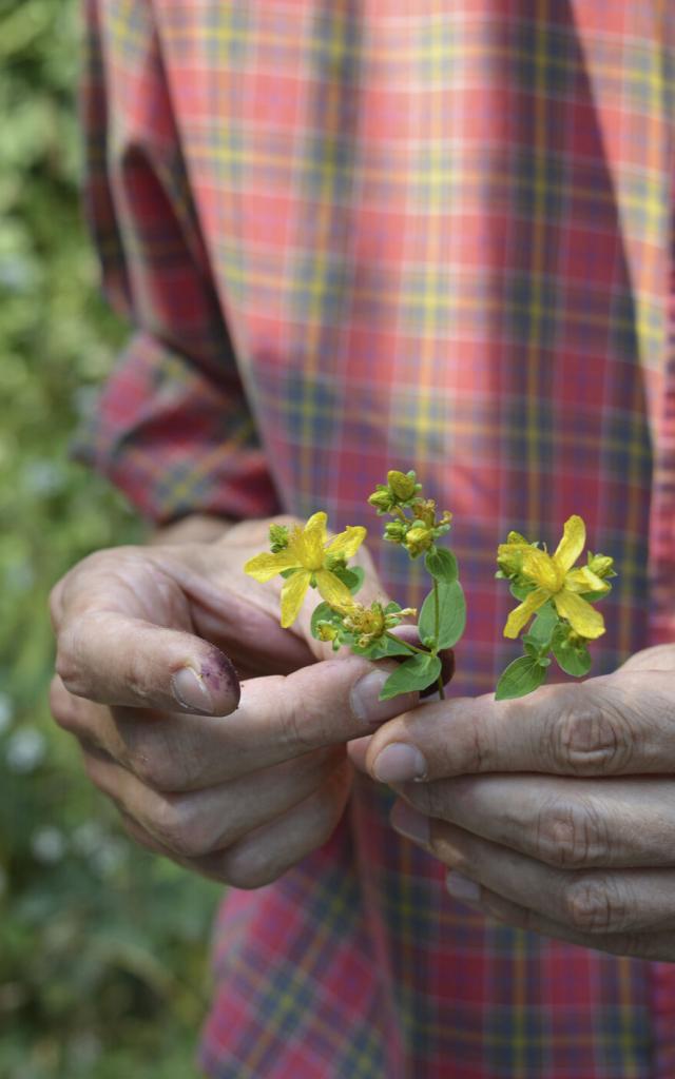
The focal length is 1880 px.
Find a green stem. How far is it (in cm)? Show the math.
Pixel: (438, 632)
Edge pixels: (435, 577), (441, 700)
Size in pixels = sqrt((441 - 435)^2 + (700 - 577)^2) = 123 px
Physical size: about 2.8 cm
Distance from the camera = focal length * physical size / size in pixels = 1880 * 2.8 / 123 = 42.8 cm
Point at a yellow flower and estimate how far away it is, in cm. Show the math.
Pixel: (557, 583)
Edge pixels: (537, 547), (579, 635)
Size in pixels = sqrt((579 - 537)^2 + (635 - 547)^2) = 98 px
Physical size: about 2.2 cm
Distance from the camera = focal length * physical size / size in pixels = 1880 * 2.2 / 98 = 42.2 cm
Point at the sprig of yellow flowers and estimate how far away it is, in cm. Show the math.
Pixel: (445, 596)
Edge pixels: (248, 565), (600, 616)
Size in pixels = sqrt((600 - 248)^2 + (616 - 565)^2) = 356 px
Physical size: about 8.0 cm
Distance from the camera = focal length * physical size / size in pixels = 1880 * 8.0 / 356 = 42.2 cm
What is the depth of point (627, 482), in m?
0.570
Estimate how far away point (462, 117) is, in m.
0.576
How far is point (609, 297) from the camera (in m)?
0.570
